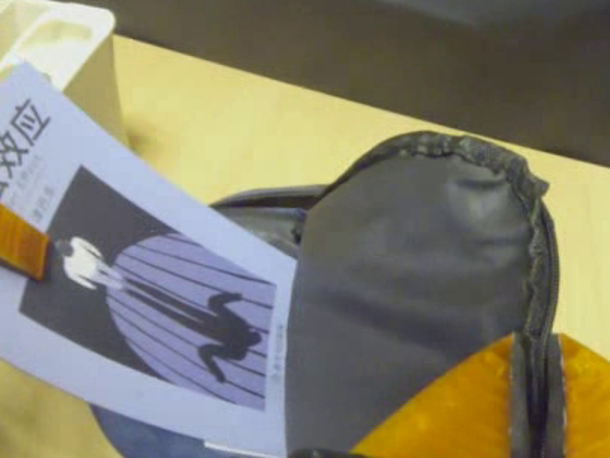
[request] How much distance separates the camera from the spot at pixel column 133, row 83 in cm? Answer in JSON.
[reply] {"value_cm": 70.7}
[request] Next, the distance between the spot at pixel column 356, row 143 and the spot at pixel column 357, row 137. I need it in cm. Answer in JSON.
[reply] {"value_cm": 1.3}
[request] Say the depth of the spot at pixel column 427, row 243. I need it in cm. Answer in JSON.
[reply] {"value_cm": 16.8}
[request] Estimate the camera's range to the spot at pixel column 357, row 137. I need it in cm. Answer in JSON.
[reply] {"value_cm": 64.4}
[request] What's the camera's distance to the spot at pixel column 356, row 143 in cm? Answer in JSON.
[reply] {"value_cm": 63.6}
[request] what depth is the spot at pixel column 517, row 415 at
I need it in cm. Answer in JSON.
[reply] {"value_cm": 9.7}
